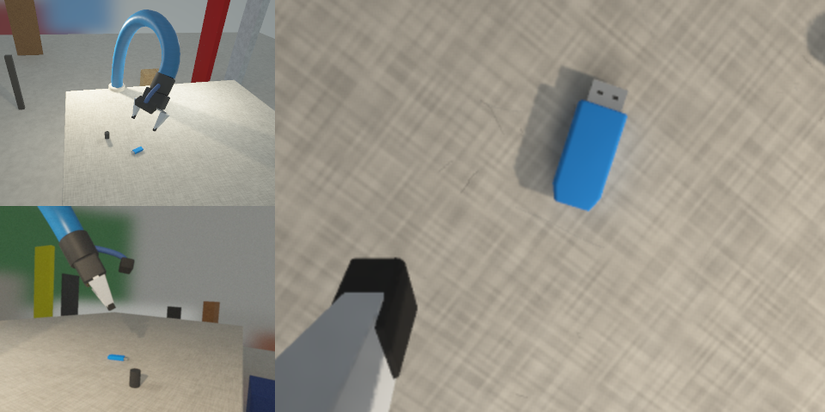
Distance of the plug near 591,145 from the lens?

Around 20.6 cm.

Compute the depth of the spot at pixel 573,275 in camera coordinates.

About 22.3 cm.

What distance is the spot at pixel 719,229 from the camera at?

22.3 cm.

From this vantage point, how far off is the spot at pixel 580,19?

It's roughly 20.8 cm from the lens.

